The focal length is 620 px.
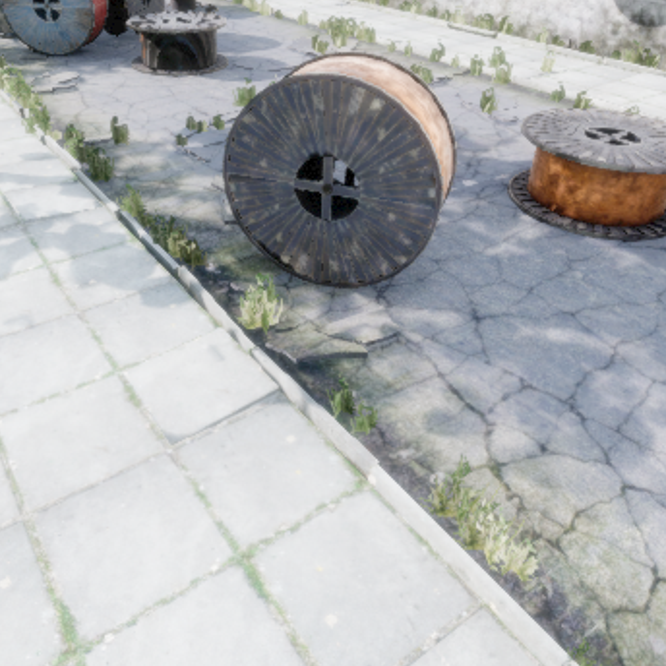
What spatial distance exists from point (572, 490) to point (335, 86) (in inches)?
139

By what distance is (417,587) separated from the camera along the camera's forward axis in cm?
379

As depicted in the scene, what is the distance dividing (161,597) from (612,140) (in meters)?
7.03

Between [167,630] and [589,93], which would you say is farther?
[589,93]

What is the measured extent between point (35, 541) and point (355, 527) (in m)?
1.98

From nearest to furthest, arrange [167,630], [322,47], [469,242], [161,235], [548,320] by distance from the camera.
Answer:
[167,630], [548,320], [161,235], [469,242], [322,47]

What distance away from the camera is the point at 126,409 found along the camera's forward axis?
473 cm

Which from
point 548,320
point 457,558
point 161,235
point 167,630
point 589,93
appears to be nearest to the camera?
point 167,630

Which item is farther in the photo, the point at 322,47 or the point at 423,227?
the point at 322,47

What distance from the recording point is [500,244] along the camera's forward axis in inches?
280

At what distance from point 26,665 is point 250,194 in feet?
13.5

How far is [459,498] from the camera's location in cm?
405

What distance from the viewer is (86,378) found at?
4962 millimetres

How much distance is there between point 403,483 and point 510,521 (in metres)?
0.77

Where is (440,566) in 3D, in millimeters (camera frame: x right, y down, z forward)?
(625, 1375, 3912)

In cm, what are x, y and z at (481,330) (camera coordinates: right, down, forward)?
(133, -5, 581)

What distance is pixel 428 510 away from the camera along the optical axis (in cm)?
422

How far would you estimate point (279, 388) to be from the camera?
16.1 ft

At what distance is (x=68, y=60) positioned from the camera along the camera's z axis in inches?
501

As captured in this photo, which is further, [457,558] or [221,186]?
[221,186]

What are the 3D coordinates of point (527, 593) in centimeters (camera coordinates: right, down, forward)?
(110, 148, 383)

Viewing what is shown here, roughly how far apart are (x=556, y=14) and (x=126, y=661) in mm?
16627

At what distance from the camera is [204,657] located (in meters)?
3.38
